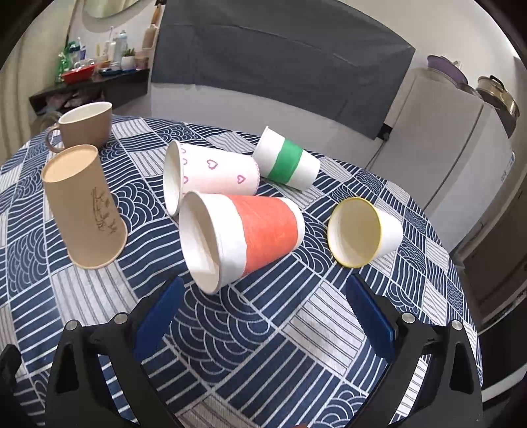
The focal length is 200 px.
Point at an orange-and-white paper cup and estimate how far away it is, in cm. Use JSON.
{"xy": [231, 235], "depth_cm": 11.9}
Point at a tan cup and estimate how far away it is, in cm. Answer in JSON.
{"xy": [92, 229], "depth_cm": 11.3}
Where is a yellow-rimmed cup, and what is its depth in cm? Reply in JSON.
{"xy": [363, 232], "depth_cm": 19.9}
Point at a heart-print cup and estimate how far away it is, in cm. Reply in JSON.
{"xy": [206, 170], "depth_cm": 17.1}
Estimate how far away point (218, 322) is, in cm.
13.8
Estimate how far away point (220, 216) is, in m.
0.120
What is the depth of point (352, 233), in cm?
21.4
